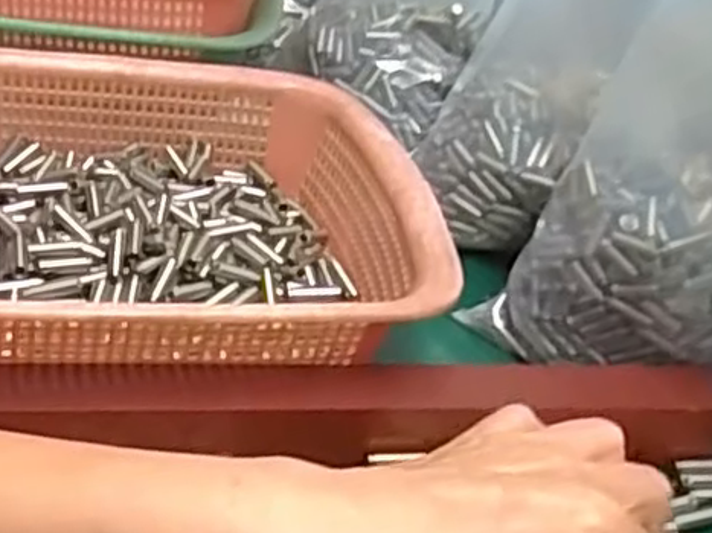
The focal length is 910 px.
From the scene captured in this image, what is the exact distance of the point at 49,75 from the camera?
473 millimetres

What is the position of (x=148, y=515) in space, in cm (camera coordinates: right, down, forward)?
(-5.5, 6.6, 23.5)

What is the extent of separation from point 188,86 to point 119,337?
20.5 cm

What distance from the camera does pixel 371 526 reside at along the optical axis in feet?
0.818

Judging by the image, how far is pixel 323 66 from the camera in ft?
1.857

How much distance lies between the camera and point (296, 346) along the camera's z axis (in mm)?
371

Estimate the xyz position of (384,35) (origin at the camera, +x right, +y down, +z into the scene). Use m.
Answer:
(0.014, -0.138, 0.558)

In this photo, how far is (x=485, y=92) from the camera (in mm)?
519

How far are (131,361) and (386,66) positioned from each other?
28.1cm

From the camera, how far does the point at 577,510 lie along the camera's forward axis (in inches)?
10.45

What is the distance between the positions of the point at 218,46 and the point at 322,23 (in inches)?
3.54

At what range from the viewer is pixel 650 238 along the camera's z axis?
1.352 feet

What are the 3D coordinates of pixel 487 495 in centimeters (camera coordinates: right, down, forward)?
(3.4, 6.3, 26.4)

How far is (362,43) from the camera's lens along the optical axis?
561mm

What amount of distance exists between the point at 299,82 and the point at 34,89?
147mm

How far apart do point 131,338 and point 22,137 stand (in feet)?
0.639

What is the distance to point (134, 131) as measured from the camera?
50.2cm
